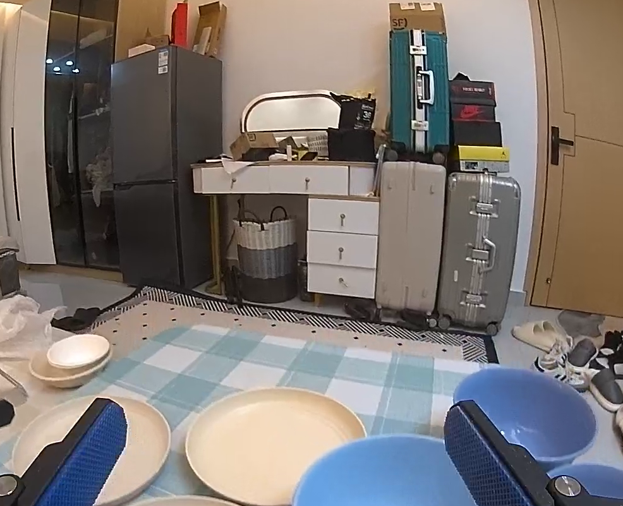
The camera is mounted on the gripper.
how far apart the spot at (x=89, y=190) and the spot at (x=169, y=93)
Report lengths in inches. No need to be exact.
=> 47 in
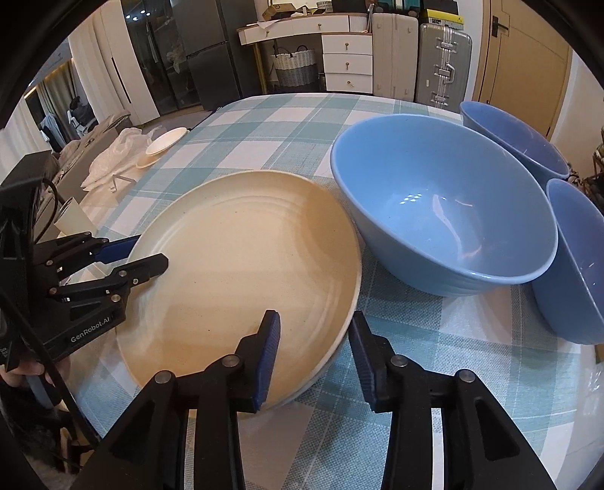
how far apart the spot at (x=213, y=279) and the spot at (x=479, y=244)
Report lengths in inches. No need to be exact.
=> 10 in
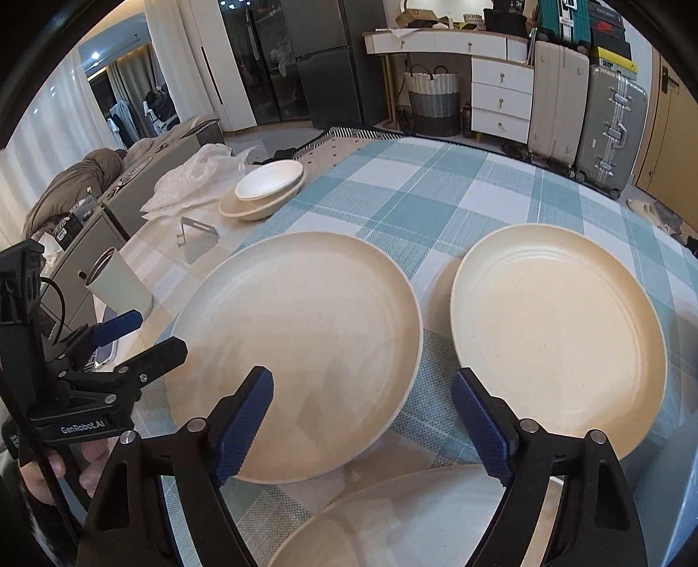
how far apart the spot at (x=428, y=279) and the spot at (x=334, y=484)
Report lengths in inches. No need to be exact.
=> 7 in
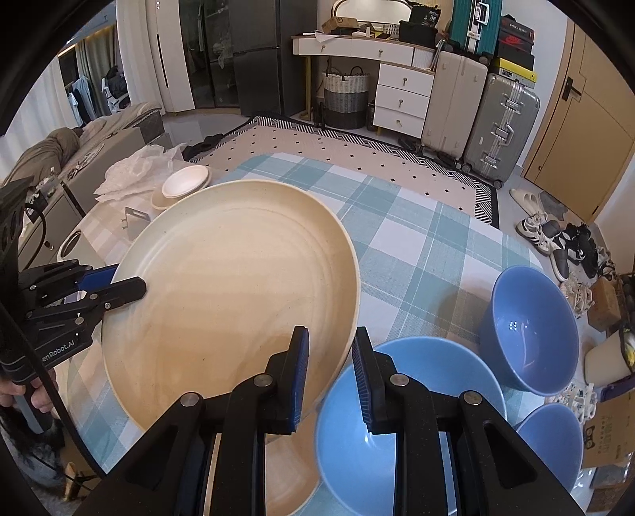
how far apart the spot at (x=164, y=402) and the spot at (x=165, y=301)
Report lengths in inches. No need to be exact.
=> 3 in
